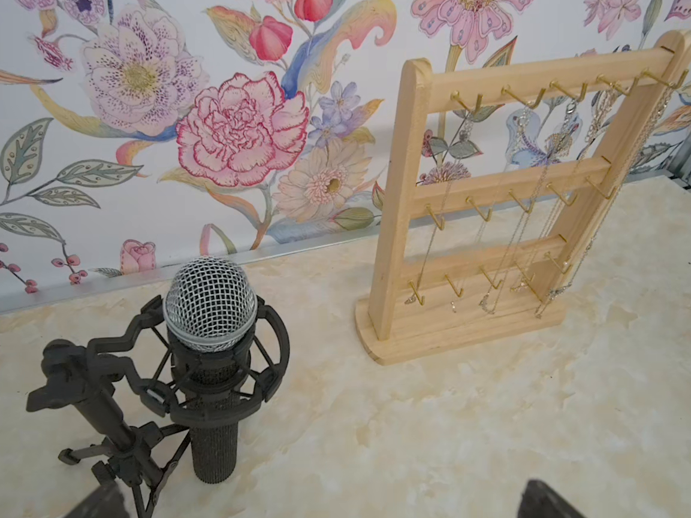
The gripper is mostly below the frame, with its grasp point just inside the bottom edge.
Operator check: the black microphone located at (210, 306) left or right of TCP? Hmm, left.
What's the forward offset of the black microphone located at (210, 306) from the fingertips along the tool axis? That'd be 122 millimetres.
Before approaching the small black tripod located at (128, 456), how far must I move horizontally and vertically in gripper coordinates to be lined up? Shift 142 millimetres left and 153 millimetres down.
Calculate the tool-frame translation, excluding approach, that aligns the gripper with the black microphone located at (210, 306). Move 60 millimetres left and 21 millimetres down.
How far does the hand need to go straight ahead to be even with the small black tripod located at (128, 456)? 144 millimetres ahead.
